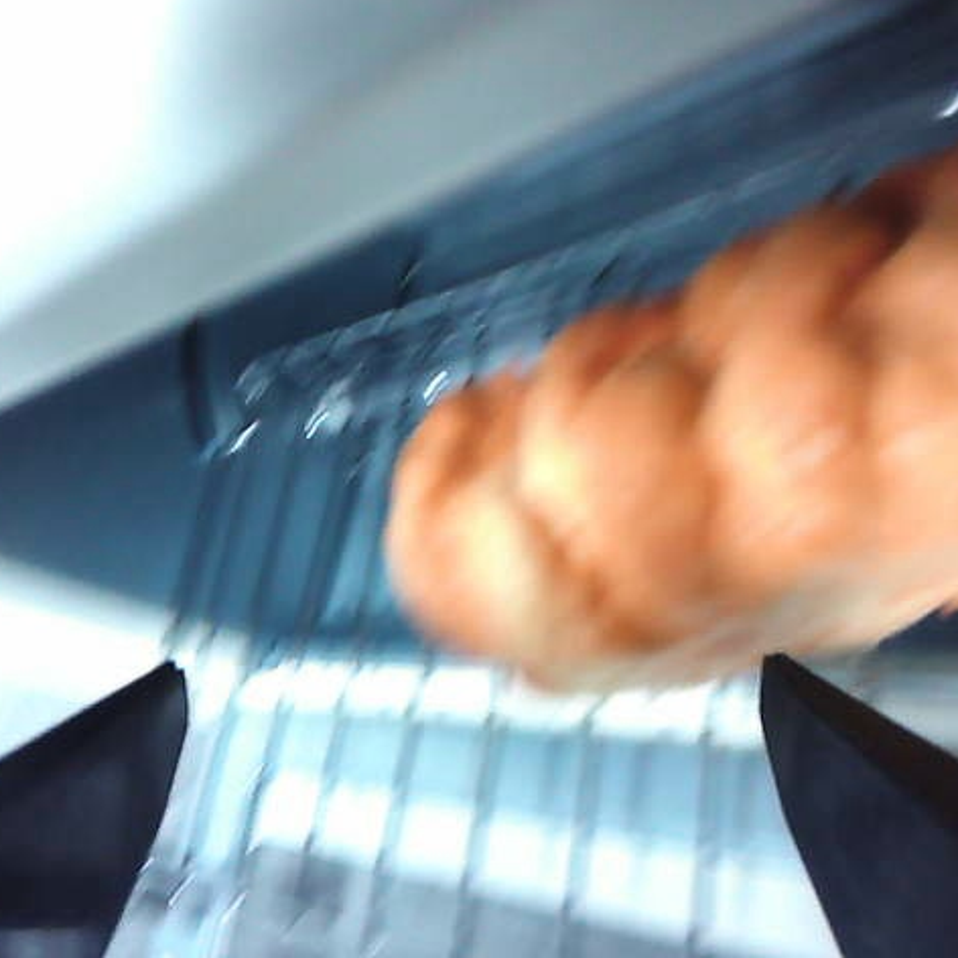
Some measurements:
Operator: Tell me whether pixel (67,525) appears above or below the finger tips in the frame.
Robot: above
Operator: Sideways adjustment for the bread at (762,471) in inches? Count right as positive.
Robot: 1.3
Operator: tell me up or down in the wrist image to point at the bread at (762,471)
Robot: up
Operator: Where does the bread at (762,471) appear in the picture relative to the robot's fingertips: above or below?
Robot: above
